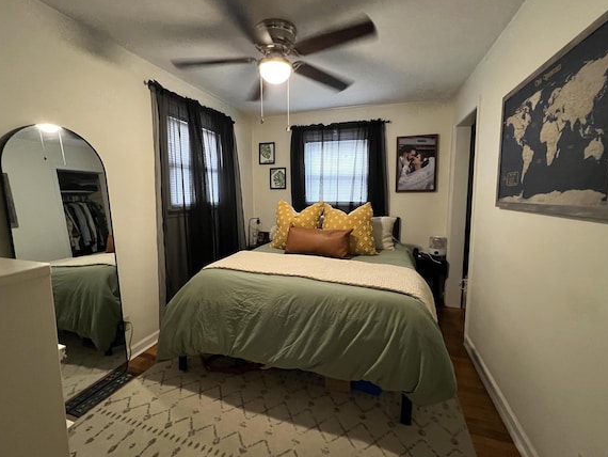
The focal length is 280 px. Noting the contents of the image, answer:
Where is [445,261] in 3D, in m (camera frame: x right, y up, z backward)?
(1.62, -0.37, -3.23)

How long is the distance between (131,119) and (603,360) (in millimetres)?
3000

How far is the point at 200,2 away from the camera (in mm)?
1536

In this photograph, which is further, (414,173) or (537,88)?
(414,173)

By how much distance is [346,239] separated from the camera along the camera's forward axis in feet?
8.64

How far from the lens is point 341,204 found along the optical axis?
3636mm

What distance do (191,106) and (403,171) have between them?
2.53 metres

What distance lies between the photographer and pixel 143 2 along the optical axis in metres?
1.55

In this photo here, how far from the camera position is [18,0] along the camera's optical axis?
147 centimetres

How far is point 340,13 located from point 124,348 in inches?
109

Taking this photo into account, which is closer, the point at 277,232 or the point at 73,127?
the point at 73,127

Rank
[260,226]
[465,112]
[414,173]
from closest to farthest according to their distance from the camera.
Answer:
[465,112] < [414,173] < [260,226]

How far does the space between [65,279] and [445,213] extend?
12.1 feet

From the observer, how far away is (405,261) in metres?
2.56

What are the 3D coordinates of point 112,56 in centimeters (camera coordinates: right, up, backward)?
(-142, 127, -199)

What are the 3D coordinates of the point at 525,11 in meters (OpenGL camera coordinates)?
(1.23, 1.21, -1.57)

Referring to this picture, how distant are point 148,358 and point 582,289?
108 inches

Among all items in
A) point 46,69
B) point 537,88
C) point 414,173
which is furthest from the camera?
point 414,173

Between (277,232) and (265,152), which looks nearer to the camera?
(277,232)

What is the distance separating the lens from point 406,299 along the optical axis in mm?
1610

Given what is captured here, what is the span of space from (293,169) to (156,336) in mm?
2498

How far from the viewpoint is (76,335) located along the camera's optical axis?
6.01 feet

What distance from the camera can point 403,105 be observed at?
3395 mm
